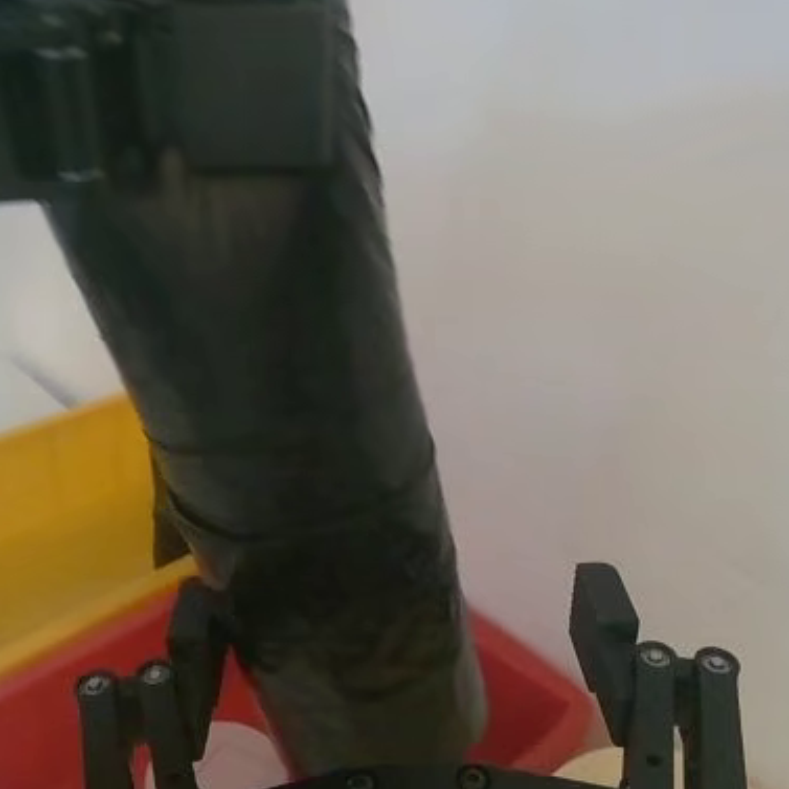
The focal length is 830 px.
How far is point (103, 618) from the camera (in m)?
0.367
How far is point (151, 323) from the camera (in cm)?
11.8
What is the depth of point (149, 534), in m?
0.527
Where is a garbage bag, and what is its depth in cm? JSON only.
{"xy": [239, 289], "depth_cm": 11.4}
